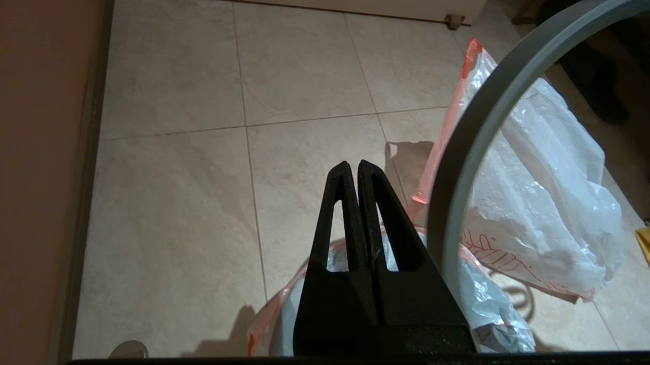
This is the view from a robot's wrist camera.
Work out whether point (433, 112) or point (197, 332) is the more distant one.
Point (433, 112).

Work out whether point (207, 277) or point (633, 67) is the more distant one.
Point (633, 67).

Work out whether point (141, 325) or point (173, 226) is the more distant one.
Point (173, 226).

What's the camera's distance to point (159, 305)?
About 56.5 centimetres.

